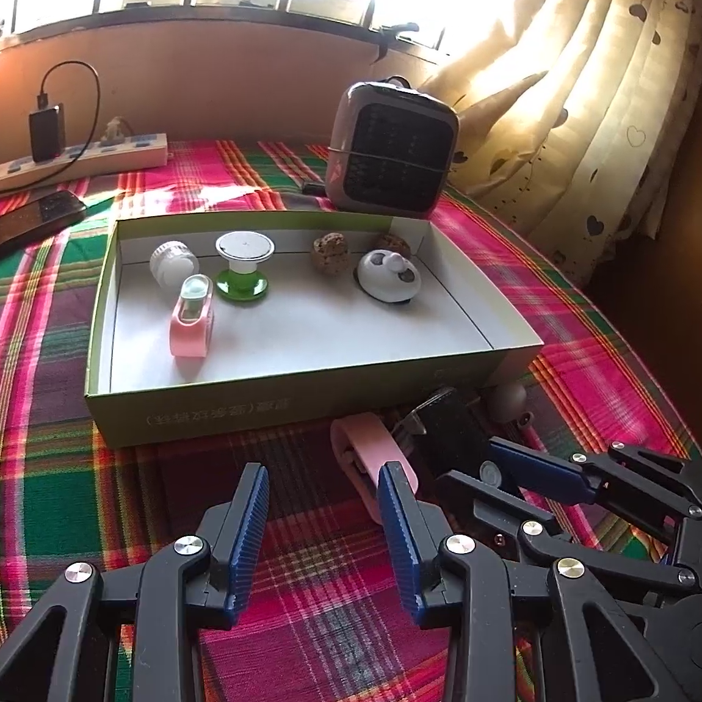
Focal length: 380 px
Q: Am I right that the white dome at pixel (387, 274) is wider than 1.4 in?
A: Yes.
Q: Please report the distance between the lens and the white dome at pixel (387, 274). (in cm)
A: ~24.2 cm.
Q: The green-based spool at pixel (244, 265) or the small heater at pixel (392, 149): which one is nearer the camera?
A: The green-based spool.
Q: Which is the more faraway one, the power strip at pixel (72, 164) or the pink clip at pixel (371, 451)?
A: The power strip.
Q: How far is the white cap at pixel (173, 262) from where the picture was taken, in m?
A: ~0.196 m.
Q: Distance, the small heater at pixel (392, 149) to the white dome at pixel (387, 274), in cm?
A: ~14.5 cm.
